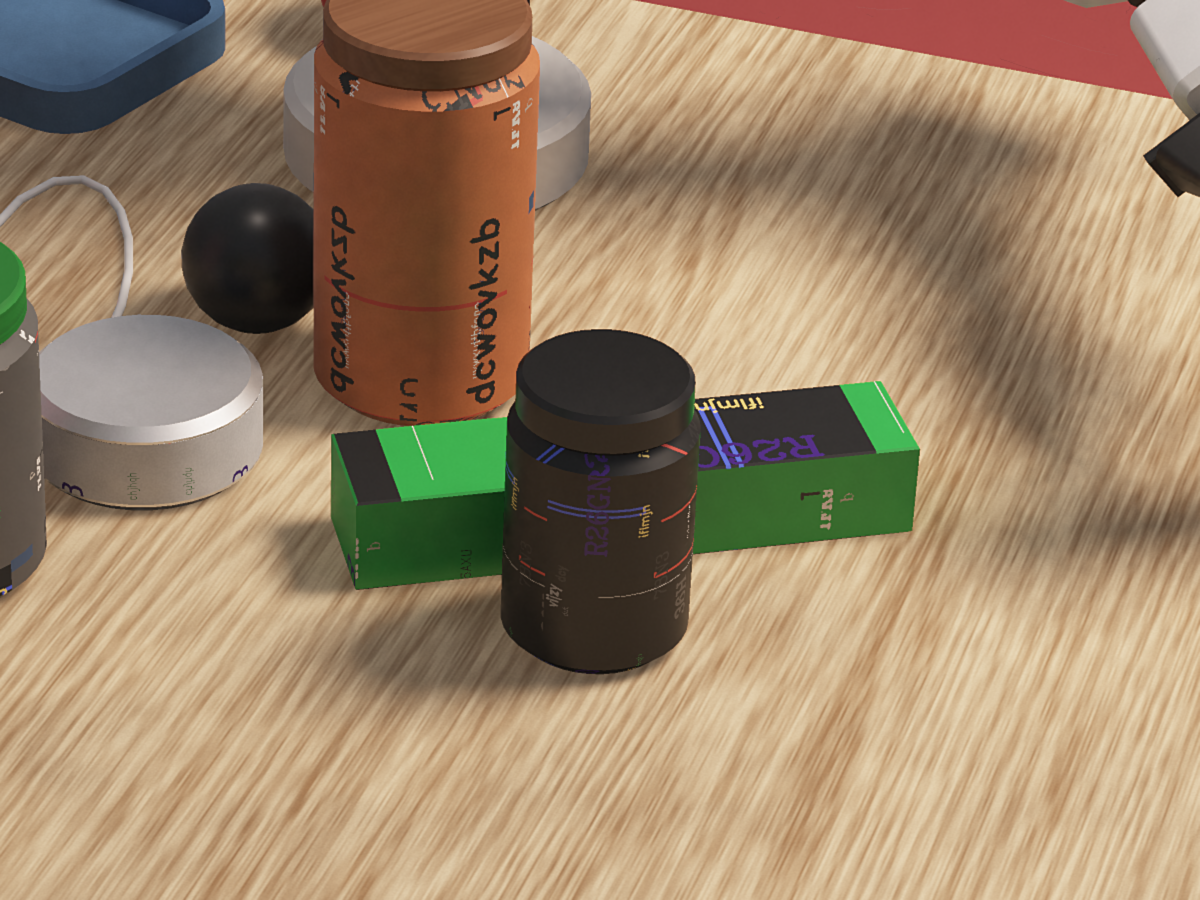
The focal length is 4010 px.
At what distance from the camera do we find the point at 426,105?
4.581 ft

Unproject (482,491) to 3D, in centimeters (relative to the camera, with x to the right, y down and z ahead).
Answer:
(-4.0, 1.4, 137.2)

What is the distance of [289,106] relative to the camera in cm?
161.3

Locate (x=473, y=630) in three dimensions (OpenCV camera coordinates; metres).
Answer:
(-0.043, 0.061, 1.364)

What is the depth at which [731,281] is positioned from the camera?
1.572 meters

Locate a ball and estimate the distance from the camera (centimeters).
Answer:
[251,258], 148.7 centimeters

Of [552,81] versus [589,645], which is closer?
[589,645]

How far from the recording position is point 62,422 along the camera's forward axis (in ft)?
4.610

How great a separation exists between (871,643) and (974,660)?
3.6cm

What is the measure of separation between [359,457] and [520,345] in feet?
0.365

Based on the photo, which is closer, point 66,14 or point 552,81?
point 552,81

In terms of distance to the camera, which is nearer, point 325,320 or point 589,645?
point 589,645

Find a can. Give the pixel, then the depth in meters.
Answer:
[149,412], 1.408 meters

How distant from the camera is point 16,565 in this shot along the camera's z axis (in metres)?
1.360

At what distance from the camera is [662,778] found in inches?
51.12

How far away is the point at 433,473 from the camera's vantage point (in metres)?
1.380

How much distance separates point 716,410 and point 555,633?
0.129 m

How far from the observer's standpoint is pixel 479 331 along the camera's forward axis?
1.451 m
